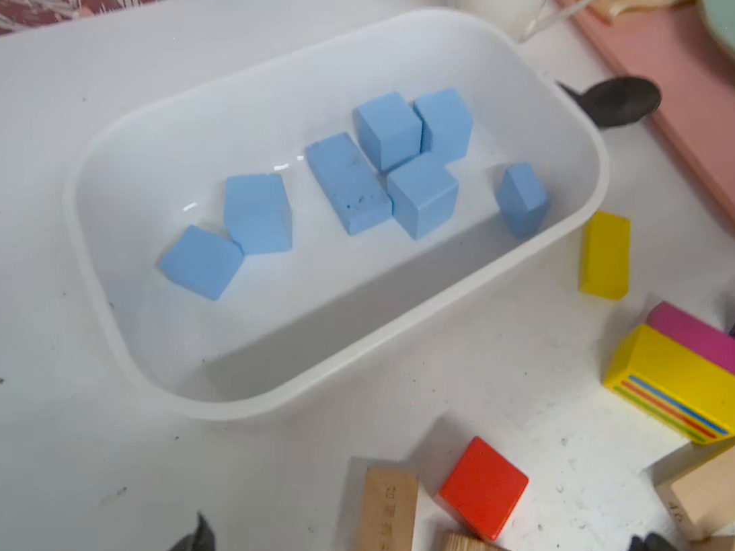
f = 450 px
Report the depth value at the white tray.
~23.8 centimeters
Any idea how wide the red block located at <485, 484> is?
~2.9 centimeters
